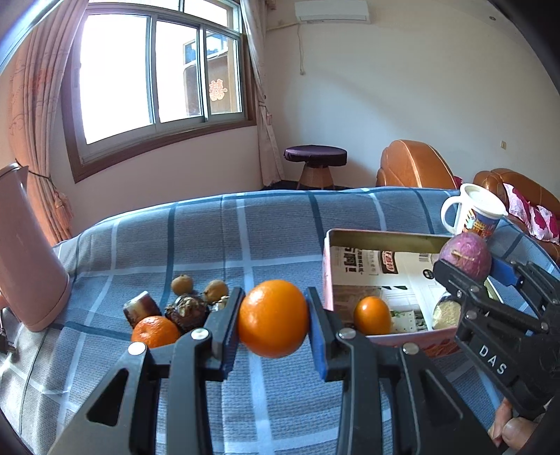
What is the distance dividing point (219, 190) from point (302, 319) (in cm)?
176.5

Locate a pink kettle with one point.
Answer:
(24, 252)

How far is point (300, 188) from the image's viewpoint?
205.9 cm

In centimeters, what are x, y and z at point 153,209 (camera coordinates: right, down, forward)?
(-18.9, -4.8, 29.8)

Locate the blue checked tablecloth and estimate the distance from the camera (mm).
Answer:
(273, 231), 290 mm

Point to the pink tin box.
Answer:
(381, 341)

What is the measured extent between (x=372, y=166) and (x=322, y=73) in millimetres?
1190

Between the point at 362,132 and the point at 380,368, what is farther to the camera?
the point at 362,132

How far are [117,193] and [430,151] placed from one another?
6.047 ft

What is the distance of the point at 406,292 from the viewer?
21.2 centimetres

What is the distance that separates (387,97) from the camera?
5.444ft

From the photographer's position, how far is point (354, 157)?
217.6cm

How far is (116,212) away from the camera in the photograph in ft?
2.943

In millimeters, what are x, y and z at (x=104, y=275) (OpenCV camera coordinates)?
(-255, 54, 245)

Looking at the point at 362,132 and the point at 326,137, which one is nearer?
the point at 362,132

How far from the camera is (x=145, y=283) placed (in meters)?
0.242

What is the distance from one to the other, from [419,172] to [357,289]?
1084 millimetres

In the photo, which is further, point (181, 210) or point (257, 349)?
point (181, 210)

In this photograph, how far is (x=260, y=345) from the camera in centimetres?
8.6

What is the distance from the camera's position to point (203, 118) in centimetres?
145.7

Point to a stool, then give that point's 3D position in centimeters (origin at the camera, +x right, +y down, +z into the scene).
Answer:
[315, 165], at (38.1, -68.3, 185.5)
